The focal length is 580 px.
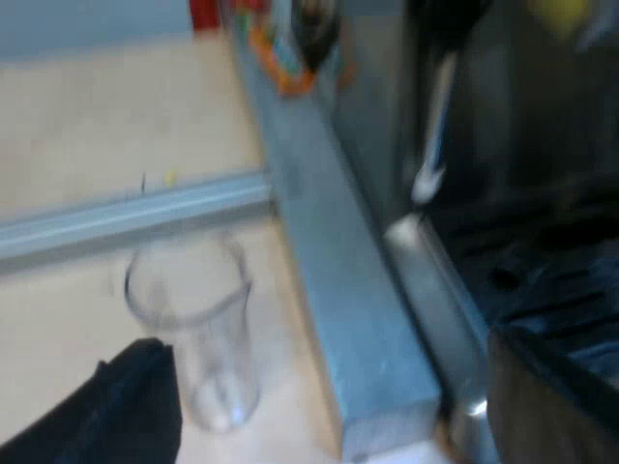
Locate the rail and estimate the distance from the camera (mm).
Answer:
(358, 290), 323 mm

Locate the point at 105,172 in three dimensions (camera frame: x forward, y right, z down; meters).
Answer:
(0.465, -0.167, -0.059)

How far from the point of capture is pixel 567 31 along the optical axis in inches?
6.55

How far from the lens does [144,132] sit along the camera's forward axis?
1.629 feet

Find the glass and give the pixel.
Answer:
[198, 329]

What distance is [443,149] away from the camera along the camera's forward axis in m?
0.319

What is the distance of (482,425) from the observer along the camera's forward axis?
0.926ft

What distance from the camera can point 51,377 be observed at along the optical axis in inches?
13.88

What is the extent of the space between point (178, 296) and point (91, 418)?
208mm

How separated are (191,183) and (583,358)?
0.884 ft

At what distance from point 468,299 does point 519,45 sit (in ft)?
0.423

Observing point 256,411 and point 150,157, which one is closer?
point 256,411

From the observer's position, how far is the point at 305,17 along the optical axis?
49.7 centimetres

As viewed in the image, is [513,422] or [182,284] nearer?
[513,422]

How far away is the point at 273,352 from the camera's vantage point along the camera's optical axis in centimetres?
35.9

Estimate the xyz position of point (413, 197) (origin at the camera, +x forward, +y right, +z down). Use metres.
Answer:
(0.340, 0.056, -0.029)

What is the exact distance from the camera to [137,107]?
0.519 metres

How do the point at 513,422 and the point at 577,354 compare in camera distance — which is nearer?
the point at 513,422

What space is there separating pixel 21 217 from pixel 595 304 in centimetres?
35.8
